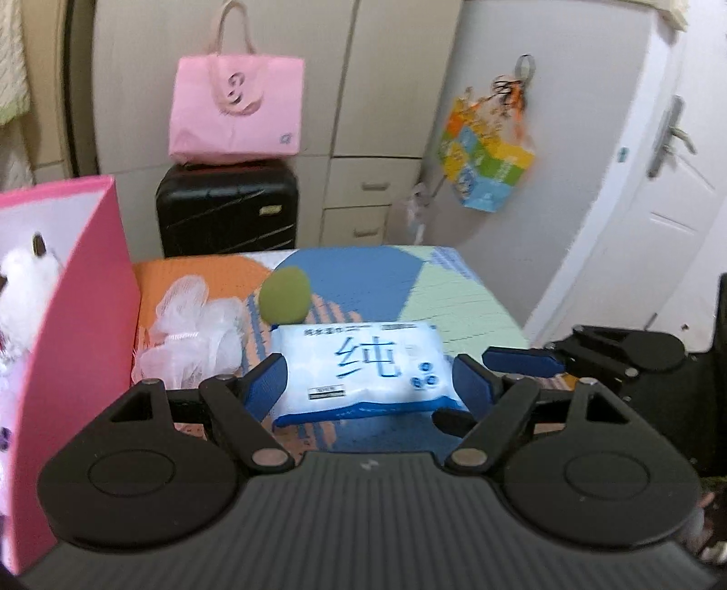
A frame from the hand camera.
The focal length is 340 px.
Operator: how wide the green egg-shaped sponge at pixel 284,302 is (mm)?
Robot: 38mm
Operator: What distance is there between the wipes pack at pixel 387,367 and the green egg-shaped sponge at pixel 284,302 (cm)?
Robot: 9cm
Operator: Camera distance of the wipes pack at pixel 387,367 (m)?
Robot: 0.21m
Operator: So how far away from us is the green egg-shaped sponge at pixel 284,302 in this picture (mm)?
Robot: 240mm
